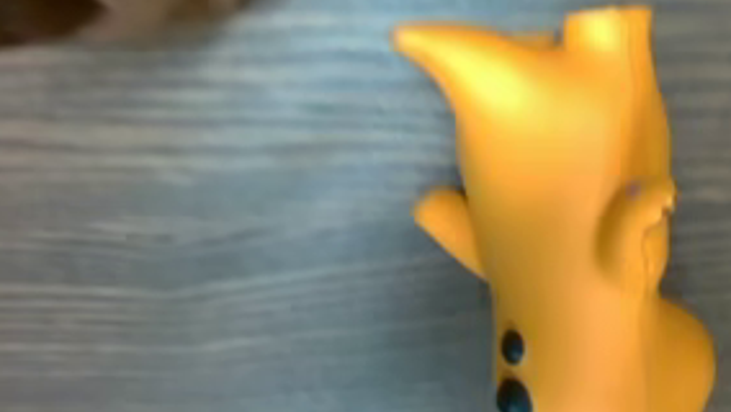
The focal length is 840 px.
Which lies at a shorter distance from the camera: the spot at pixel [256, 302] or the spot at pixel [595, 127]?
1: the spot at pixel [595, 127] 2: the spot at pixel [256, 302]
1: the spot at pixel [595, 127]
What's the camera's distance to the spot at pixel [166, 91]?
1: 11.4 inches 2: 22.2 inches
1: 11.4 inches
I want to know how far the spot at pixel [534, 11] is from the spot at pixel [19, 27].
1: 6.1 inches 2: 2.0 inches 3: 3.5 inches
1: 6.1 inches
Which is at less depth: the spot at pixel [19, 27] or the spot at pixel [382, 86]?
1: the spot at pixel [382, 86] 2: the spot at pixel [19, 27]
2: the spot at pixel [19, 27]
